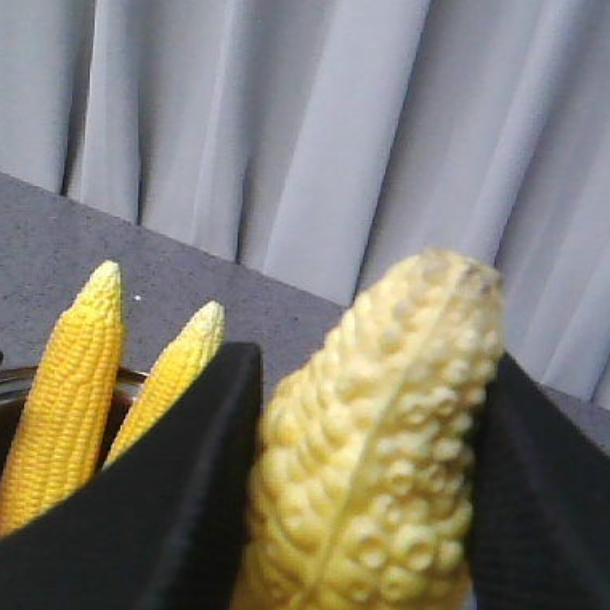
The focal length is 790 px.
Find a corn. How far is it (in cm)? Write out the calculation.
Location: (55, 445)
Opposite edges: (29, 393), (104, 417)
Size in pixels = √((104 - 29)² + (417 - 393)²) = 79 px
Physical size ≈ 4.4 cm
Depth = focal length × physical size / size in pixels = 790 × 4.4 / 79 = 44.0 cm
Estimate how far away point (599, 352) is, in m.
0.753
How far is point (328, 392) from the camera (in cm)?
9.7
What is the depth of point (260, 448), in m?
0.094
